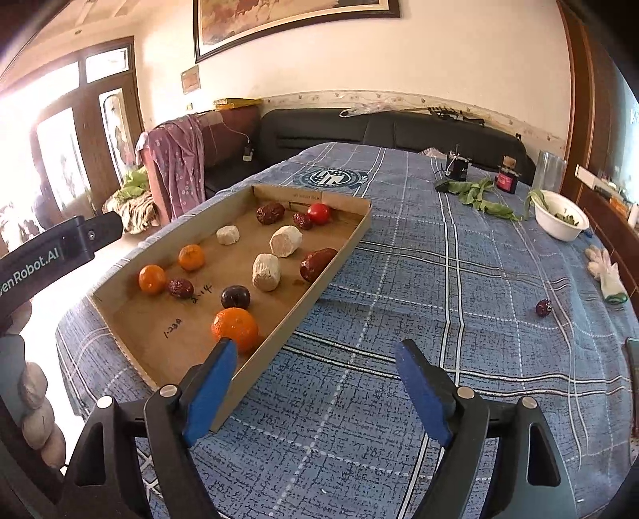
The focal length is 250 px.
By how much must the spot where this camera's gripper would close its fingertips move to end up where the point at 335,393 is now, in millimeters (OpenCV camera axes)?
(13, 46, 29)

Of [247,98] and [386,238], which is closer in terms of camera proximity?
[386,238]

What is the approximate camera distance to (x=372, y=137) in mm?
1229

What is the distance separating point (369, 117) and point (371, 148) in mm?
760

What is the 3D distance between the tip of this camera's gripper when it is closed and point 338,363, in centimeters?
6.1

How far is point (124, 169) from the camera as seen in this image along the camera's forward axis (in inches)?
88.84

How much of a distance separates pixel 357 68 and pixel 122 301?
1.78m

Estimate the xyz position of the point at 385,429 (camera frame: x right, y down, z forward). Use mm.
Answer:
(47, 103, 135)

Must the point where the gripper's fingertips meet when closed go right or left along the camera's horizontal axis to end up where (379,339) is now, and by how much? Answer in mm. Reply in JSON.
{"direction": "right", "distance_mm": 51}

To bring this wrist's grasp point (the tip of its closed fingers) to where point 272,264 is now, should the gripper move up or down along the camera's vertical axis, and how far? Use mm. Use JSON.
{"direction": "up", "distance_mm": 47}

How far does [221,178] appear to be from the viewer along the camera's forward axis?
135.1 cm

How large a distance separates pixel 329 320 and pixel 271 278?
2.54 inches

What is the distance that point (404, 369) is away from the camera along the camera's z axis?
95 millimetres

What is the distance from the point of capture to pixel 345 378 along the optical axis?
0.17 m

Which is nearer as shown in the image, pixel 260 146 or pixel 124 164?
pixel 260 146

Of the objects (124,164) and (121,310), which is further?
(124,164)

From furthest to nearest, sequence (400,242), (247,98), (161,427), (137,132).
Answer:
(137,132), (247,98), (400,242), (161,427)

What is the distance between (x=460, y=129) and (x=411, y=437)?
146.0 centimetres

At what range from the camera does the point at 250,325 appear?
0.17 m

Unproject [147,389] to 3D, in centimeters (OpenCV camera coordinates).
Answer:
(-12.8, 8.7, 14.0)

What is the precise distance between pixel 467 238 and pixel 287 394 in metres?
0.30

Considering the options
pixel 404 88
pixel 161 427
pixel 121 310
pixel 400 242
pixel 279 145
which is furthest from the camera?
pixel 279 145

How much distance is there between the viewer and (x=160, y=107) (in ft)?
6.67

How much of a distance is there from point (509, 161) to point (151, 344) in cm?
75.5

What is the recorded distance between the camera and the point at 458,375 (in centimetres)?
15.7

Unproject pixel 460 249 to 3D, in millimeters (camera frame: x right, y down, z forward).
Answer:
(189, -34, 280)

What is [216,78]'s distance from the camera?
1.59 metres
